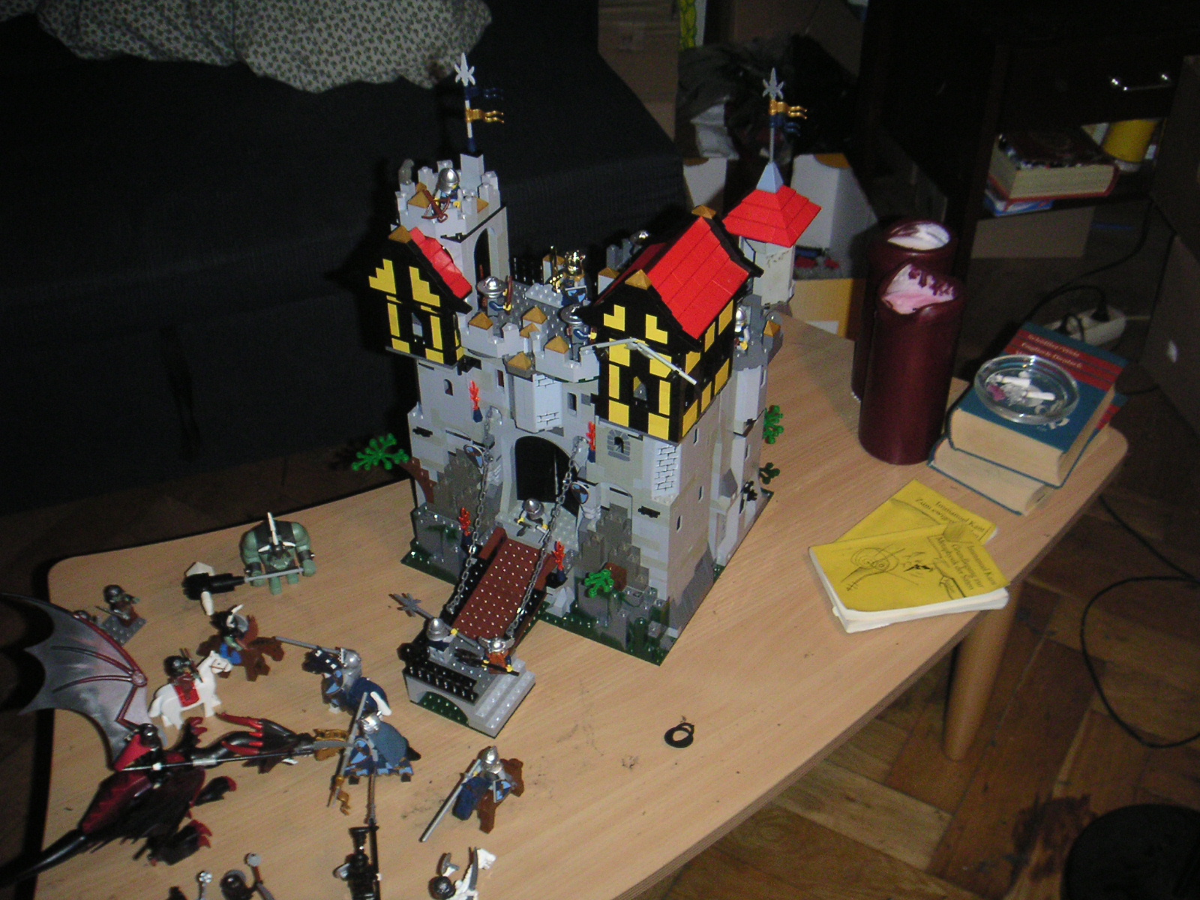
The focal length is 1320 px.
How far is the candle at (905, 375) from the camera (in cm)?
124.3
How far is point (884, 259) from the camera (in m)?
1.274
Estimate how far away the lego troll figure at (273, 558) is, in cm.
114.0
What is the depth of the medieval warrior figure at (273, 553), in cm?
114.0
